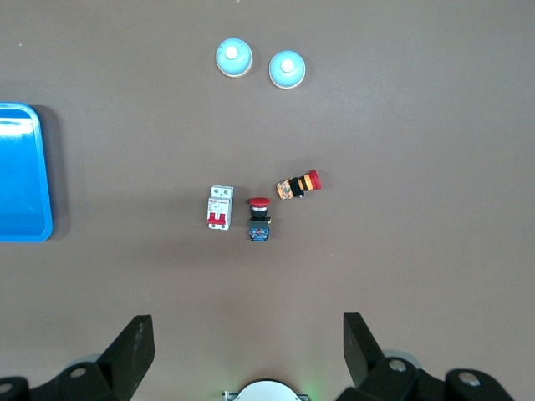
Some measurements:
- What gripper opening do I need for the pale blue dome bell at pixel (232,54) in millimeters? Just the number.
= 61
